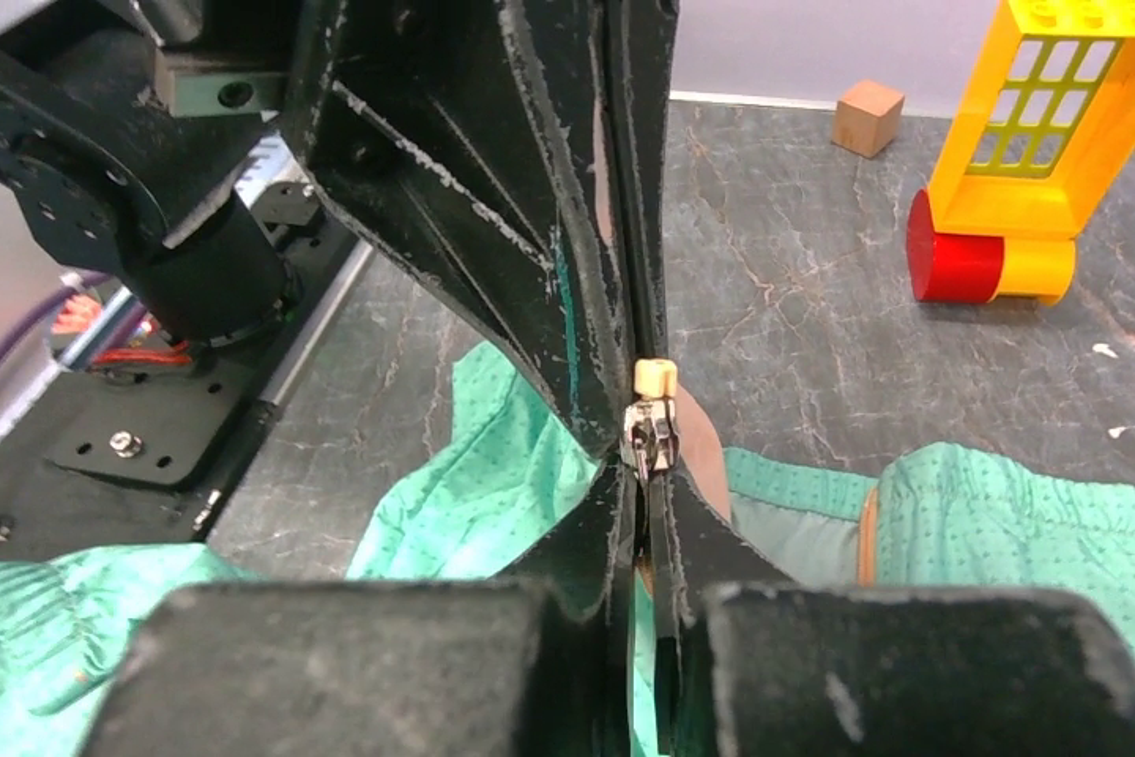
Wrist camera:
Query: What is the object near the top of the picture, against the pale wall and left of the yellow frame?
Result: A small wooden cube
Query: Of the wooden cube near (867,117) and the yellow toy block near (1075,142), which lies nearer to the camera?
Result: The yellow toy block is closer.
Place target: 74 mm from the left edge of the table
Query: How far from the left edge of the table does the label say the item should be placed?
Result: The label says it should go 74 mm from the left edge of the table.
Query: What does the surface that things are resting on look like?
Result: It is a dark grey surface with a veined, stone-like pattern.
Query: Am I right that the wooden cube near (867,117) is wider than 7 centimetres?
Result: nope
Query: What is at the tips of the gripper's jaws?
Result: The gripper is holding a small silver metal zipper pull with a pale yellowish end.
